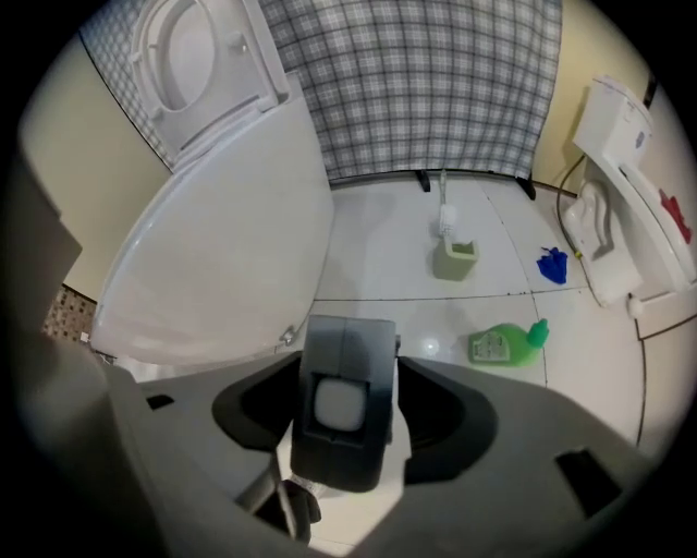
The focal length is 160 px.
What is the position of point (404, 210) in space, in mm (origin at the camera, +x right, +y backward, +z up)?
(208, -591, 256)

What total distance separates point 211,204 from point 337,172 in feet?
2.070

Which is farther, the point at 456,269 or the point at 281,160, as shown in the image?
the point at 456,269

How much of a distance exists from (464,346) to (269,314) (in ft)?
1.572

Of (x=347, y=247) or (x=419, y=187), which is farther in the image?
(x=419, y=187)

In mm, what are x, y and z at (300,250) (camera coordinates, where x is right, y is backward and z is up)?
(-123, -389, 66)

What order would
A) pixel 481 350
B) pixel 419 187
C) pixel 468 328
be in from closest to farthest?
pixel 481 350, pixel 468 328, pixel 419 187

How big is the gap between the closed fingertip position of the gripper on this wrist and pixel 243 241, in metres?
0.221

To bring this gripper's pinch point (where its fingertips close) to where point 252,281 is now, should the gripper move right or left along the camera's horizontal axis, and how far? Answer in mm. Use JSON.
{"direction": "left", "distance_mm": 160}

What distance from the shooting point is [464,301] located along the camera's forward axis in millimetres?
409

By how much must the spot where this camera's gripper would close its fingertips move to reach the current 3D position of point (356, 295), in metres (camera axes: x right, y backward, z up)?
(0.025, -0.374, -0.002)

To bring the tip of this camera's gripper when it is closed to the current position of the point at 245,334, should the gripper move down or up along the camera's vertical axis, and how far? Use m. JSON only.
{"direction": "down", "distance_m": 0.054}

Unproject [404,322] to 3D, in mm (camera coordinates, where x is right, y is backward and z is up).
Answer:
(145, -421, -120)

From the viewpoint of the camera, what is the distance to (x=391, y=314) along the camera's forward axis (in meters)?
0.438

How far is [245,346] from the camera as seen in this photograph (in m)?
0.285

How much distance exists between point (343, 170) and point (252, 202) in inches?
22.18

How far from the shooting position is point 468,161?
52.8cm

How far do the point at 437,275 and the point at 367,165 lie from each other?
20.84 inches

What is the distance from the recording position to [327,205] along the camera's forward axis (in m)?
0.539

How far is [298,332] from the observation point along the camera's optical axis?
457 mm

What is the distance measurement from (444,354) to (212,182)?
0.556m

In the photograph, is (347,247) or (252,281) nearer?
(252,281)

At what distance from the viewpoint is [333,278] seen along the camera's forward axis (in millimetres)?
521

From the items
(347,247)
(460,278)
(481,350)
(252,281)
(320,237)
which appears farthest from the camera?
(347,247)

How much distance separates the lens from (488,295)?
0.398 m

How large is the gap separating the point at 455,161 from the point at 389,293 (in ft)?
2.100

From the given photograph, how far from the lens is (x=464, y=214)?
0.535 metres
